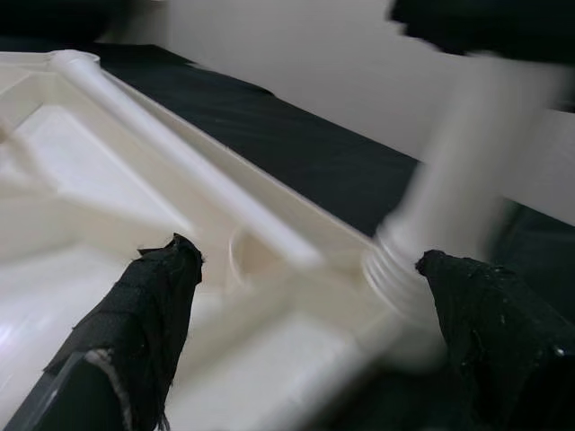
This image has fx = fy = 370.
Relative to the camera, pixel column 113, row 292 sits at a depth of 73 millimeters.
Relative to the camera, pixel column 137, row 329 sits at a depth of 66 millimeters.
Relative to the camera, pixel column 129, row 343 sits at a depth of 63 millimeters.
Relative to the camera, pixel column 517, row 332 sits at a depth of 66 millimeters.
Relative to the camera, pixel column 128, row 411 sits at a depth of 63 millimeters.
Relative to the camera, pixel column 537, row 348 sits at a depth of 61 millimeters.
